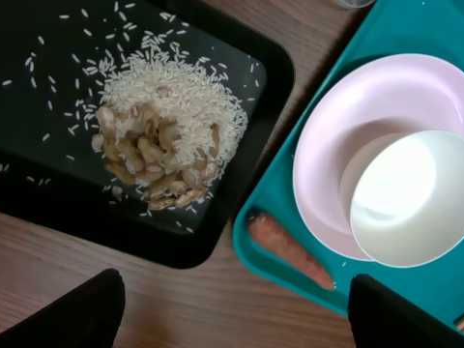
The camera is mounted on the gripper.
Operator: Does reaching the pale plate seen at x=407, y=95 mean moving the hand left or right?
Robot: right
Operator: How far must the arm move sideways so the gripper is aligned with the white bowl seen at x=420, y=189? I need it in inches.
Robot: right by 6.8 inches
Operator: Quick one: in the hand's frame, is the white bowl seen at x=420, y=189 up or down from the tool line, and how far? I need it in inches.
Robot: down by 2.7 inches
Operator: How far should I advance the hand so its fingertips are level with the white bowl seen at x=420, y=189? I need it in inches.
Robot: 7.4 inches
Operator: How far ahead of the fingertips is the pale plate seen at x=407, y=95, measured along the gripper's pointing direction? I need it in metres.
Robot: 0.202 metres
